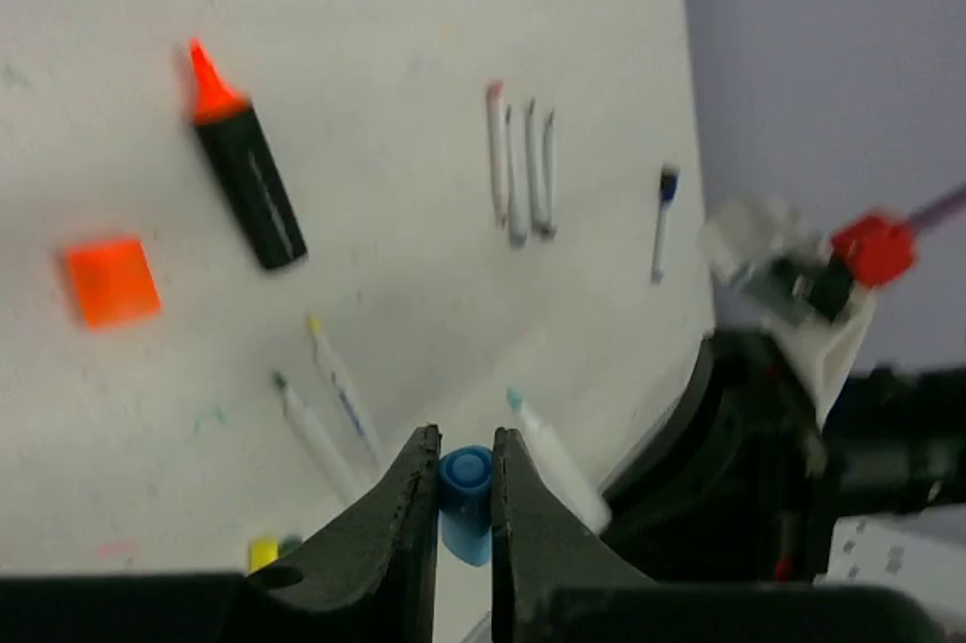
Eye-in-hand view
Prompt: Estimate the red-ended pen near 225,118's real width, not how big it looks in the image. I need it in m.
Response: 0.025 m

Prompt: Work out how long the red-ended pen near 225,118 is. I need it in m.
Response: 0.100 m

